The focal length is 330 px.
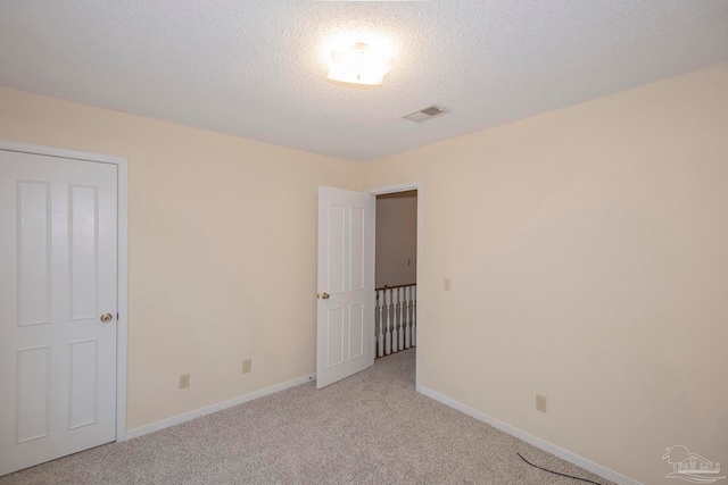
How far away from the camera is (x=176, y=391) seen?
265cm

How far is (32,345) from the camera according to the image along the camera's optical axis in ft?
6.97

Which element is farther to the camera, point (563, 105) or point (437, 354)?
point (437, 354)

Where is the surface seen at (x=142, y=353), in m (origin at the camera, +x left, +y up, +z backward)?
(1.69, -0.85, -2.50)

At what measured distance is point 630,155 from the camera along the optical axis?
6.48 feet

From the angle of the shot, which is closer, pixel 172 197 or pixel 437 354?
pixel 172 197

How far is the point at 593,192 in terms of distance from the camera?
6.97ft

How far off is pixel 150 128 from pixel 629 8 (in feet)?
9.68

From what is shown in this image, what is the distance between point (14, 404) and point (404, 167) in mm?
3473

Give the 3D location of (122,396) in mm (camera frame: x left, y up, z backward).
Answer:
(1780, -1139, -2408)

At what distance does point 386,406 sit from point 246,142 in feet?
8.93

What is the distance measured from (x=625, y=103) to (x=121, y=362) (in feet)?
12.5

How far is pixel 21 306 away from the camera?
2.08 m

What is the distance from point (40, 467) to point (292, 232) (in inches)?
95.2

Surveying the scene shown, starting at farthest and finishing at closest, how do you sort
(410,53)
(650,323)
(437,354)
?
(437,354) → (650,323) → (410,53)

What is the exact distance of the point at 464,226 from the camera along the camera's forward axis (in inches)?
113

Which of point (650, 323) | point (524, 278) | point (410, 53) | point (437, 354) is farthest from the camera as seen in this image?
point (437, 354)

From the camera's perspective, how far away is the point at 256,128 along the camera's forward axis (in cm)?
272

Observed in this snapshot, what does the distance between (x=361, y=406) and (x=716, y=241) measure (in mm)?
2671

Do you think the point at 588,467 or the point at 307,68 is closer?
the point at 307,68

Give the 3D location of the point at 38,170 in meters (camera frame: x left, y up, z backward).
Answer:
(2.12, 0.47, -2.12)

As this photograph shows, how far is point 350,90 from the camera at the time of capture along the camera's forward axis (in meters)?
1.99

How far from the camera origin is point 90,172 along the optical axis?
230 cm
